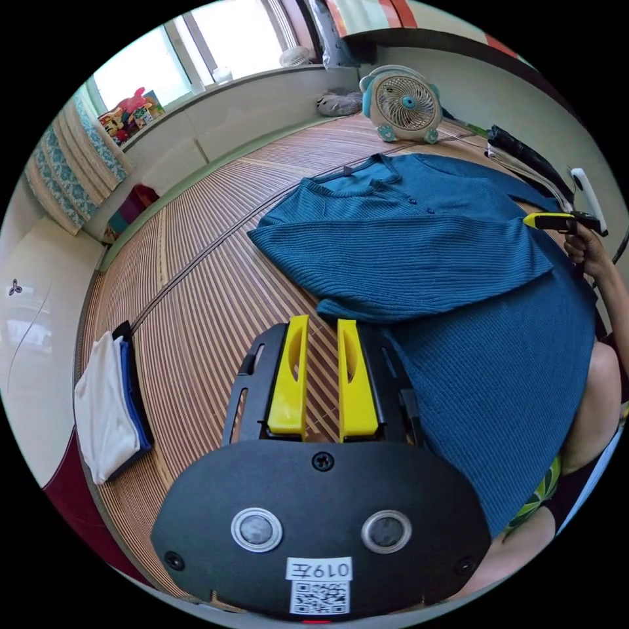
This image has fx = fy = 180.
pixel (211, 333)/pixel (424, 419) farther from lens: Pixel (211, 333)
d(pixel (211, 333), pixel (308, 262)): 172 mm
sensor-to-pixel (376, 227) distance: 248 mm
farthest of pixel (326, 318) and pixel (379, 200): Pixel (379, 200)
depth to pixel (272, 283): 253 mm
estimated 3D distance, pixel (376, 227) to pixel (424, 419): 257 mm
